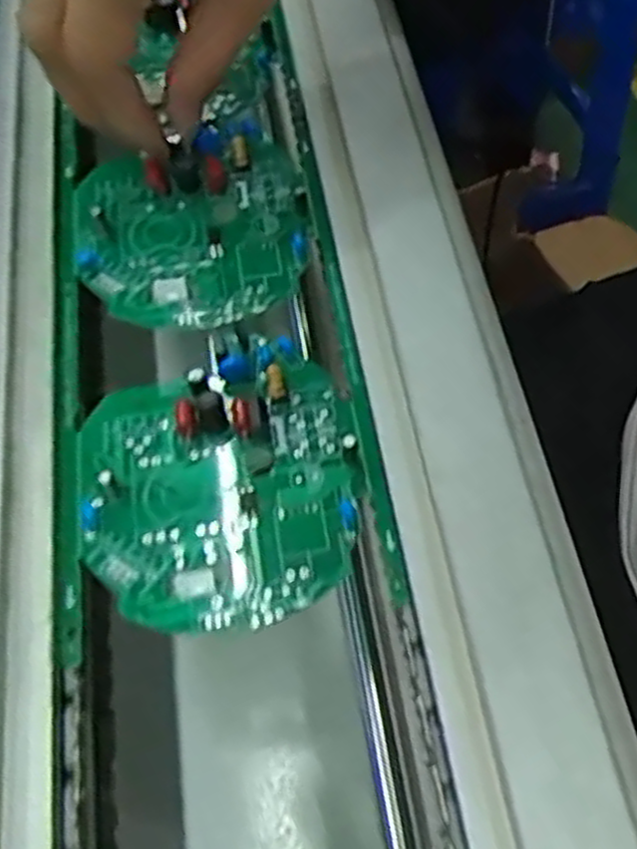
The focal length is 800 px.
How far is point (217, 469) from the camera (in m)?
0.232
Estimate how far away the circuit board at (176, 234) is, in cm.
28.6
